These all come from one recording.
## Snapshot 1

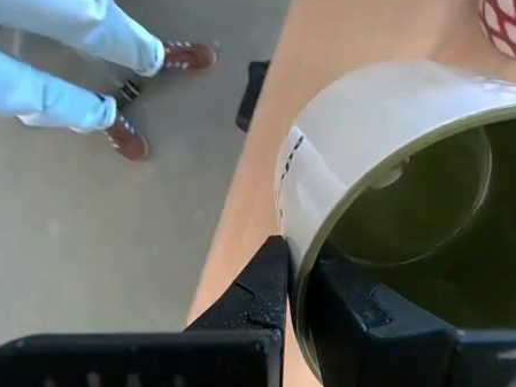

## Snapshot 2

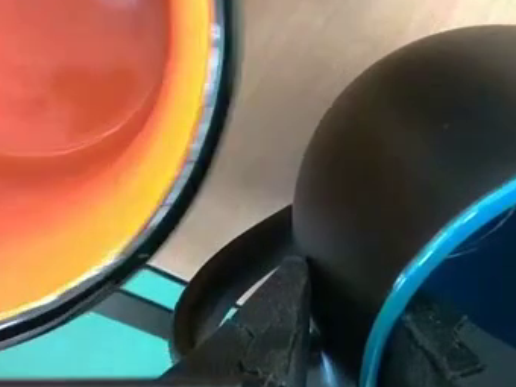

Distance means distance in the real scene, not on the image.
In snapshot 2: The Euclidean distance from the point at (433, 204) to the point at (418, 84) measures 1.2 inches.
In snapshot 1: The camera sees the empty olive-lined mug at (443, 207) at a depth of 5.7 inches.
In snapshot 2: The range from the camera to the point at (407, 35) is 6.9 inches.
